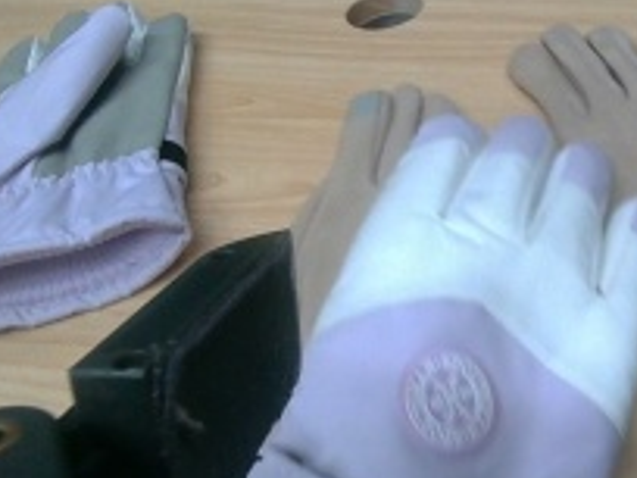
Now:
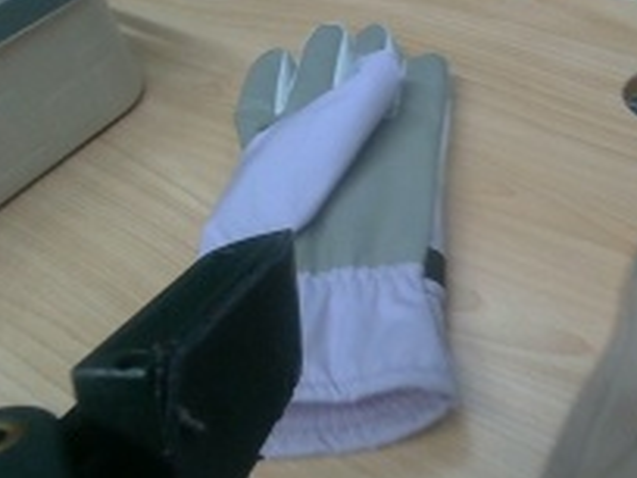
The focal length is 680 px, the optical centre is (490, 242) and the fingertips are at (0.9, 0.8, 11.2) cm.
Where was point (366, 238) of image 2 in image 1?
[109, 144]
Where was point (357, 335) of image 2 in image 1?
[94, 202]
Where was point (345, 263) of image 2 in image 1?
[86, 162]
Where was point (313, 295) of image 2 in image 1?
[57, 188]
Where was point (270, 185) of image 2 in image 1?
[13, 122]
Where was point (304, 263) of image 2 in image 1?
[50, 170]
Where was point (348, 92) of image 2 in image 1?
[78, 39]
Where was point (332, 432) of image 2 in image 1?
[89, 291]
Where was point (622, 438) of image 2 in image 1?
[330, 228]
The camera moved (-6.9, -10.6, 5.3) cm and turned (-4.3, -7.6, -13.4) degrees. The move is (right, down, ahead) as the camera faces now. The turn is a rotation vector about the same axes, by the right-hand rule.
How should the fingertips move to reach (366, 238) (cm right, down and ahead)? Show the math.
Match in image 1: (109, 144)
Lens distortion: small
Corrected for the turn = (109, 144) rotated by (4.3, 7.6, 13.4) degrees = (250, 27)
Shift in y = 27 - 238 = -211 px
Pixels from centre = 27 - 242 = -215 px
Depth = (focal length * move down - pixels from centre * move ahead) / shift = (680 * (-10.6) - (-215) * 5.3) / (-211) = (-7208 - (-1139.5)) / (-211) = -6068.5 / (-211) = 28.8 cm
Right of the camera = (x - centre x) * depth / focal length = (366 - 490) * 28.8 / 680 = -5.3 cm
Down from the camera = (y - centre y) * depth / focal length = (238 - 242) * 28.8 / 680 = -0.2 cm
From the fingertips = (right, down, depth) - fingertips = (-5.3, -0.2, 28.8) - (0.9, 0.8, 11.2) = (-6.2, -1.0, 17.6) cm
Between the fingers? no
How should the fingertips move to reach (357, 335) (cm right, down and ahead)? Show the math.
Match in image 1: (94, 202)
Lens distortion: small
Corrected for the turn = (94, 202) rotated by (4.3, 7.6, 13.4) degrees = (227, 79)
Shift in y = 79 - 335 = -256 px
Pixels from centre = 79 - 242 = -163 px
Depth = (focal length * move down - pixels from centre * move ahead) / shift = (680 * (-10.6) - (-163) * 5.3) / (-256) = (-7208 - (-863.9)) / (-256) = -6344.1 / (-256) = 24.8 cm
Right of the camera = (x - centre x) * depth / focal length = (357 - 490) * 24.8 / 680 = -4.9 cm
Down from the camera = (y - centre y) * depth / focal length = (335 - 242) * 24.8 / 680 = 3.4 cm
From the fingertips = (right, down, depth) - fingertips = (-4.9, 3.4, 24.8) - (0.9, 0.8, 11.2) = (-5.8, 2.6, 13.6) cm
Between the fingers? no
